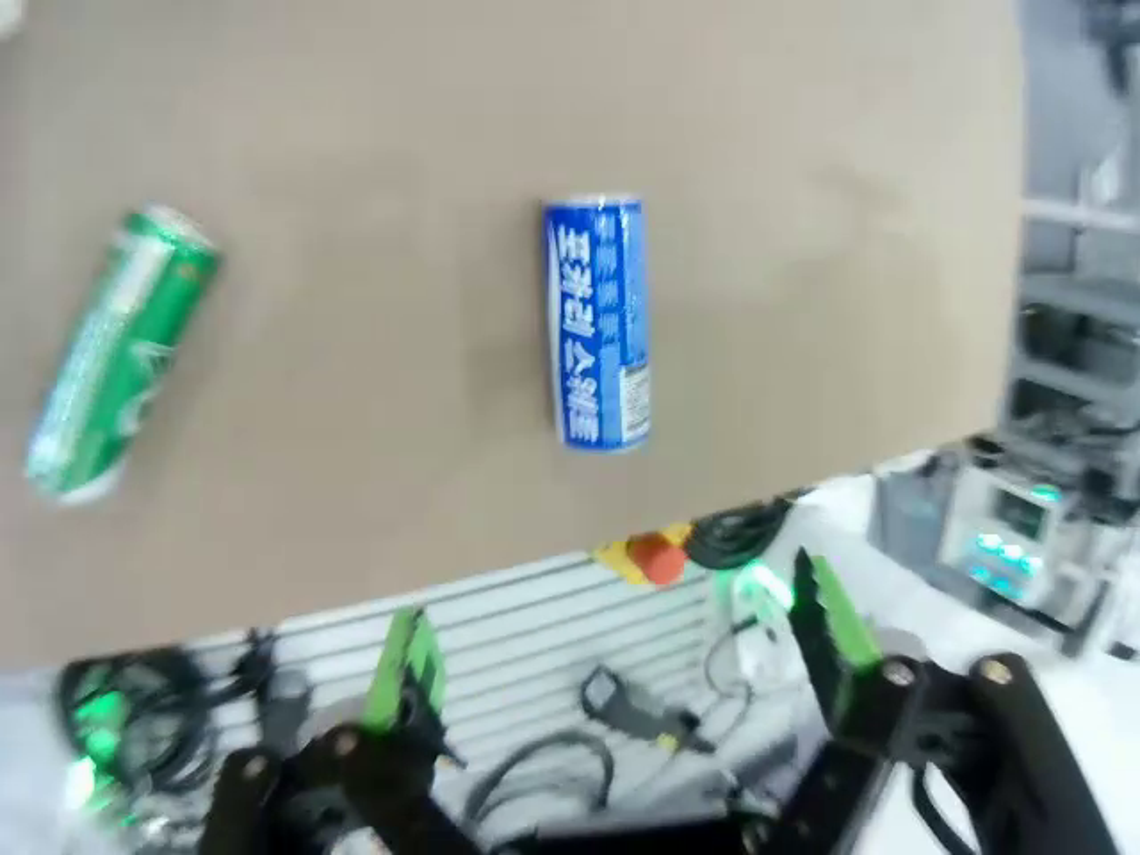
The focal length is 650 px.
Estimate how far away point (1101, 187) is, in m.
2.137
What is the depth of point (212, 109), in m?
0.246
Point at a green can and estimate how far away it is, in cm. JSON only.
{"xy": [116, 353], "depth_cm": 22.2}
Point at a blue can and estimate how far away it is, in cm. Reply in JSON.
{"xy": [595, 321], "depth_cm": 31.7}
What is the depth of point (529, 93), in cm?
31.0
